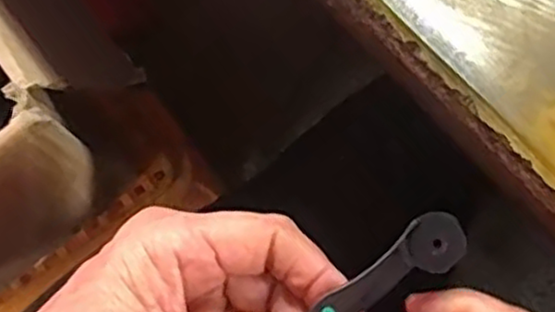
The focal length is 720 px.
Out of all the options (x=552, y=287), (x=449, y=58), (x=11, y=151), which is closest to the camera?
(x=449, y=58)

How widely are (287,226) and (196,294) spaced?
3.8cm

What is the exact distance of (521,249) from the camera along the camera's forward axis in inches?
34.66

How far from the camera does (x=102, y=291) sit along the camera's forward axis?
226 millimetres

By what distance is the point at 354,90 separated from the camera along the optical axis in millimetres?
948

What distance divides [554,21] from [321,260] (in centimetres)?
10.8

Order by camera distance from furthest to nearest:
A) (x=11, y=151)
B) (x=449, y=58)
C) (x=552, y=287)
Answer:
(x=552, y=287) → (x=11, y=151) → (x=449, y=58)

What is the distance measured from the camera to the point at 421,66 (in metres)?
0.234

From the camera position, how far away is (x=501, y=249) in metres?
0.892

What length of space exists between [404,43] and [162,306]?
0.376 ft

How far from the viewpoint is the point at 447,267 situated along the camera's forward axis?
0.714 ft

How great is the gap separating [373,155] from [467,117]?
0.730 metres

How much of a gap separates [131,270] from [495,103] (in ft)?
0.410

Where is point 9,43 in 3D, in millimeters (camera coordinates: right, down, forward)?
(-146, -61, 401)

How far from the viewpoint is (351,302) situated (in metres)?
0.227

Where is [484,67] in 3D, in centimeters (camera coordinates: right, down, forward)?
(6.4, -2.7, 21.9)

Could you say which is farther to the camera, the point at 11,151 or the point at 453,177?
the point at 453,177

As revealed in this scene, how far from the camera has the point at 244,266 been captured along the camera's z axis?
0.790 feet

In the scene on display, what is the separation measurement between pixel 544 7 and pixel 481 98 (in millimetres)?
36

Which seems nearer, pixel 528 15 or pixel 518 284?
pixel 528 15

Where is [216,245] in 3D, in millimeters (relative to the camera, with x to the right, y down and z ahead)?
(-20, 29, 235)

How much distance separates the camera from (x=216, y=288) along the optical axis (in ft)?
0.820

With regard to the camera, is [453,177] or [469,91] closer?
[469,91]
